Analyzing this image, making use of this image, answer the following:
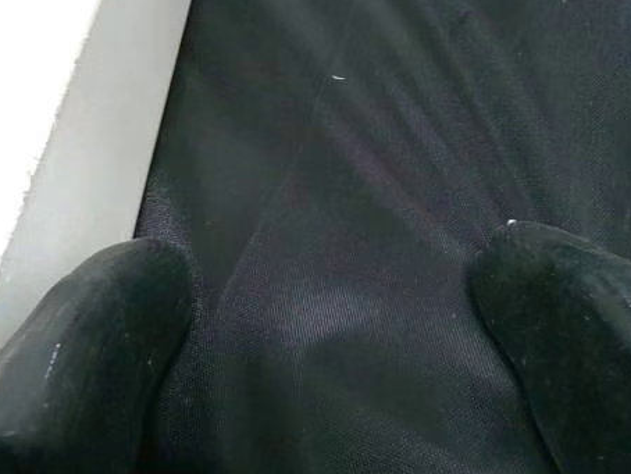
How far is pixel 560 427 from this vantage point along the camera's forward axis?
75 mm

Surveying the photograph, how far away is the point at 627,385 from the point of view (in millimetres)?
64

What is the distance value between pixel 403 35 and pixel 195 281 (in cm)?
7.8

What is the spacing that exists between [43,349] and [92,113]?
4.6cm

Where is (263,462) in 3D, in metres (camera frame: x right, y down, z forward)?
(-0.008, 0.036, 0.089)

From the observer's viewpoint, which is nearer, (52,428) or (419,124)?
(52,428)

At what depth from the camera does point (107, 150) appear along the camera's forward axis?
99mm

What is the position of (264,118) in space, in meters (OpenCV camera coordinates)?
(-0.012, -0.028, 0.131)

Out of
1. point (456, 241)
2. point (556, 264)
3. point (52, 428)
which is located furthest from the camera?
point (456, 241)

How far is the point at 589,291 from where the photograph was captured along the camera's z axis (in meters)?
0.07

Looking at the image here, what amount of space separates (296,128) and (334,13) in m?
0.04

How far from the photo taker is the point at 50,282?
8.2 cm

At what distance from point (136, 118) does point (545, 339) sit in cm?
8.4

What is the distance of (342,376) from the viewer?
0.10 meters

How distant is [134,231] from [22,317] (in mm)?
37

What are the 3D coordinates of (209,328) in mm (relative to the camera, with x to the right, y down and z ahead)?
(-20, 17, 102)

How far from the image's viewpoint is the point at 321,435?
9.1 cm

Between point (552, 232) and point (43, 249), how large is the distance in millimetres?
76

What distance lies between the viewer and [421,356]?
9.7cm

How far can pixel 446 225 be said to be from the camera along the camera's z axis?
0.361 ft

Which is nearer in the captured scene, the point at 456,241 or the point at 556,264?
the point at 556,264

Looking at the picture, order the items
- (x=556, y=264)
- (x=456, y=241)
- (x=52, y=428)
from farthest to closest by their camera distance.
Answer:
(x=456, y=241)
(x=556, y=264)
(x=52, y=428)

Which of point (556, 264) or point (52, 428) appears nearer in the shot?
point (52, 428)
